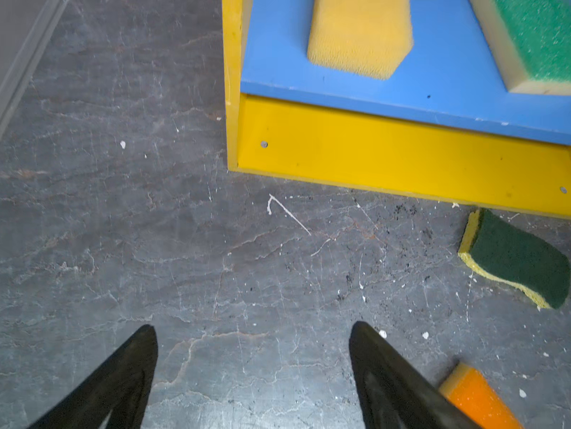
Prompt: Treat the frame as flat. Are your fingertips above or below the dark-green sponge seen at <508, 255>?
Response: below

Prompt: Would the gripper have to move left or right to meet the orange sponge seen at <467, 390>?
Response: right

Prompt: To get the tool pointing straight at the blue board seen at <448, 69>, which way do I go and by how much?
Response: right: 16.7 cm and up: 9.2 cm

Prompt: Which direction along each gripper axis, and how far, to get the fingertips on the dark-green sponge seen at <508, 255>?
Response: right: 30.5 cm, down: 9.2 cm and forward: 16.4 cm

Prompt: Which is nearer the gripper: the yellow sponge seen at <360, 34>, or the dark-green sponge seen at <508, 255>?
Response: the yellow sponge

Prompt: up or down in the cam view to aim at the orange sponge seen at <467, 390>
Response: down

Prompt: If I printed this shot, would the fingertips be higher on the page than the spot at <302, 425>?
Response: yes

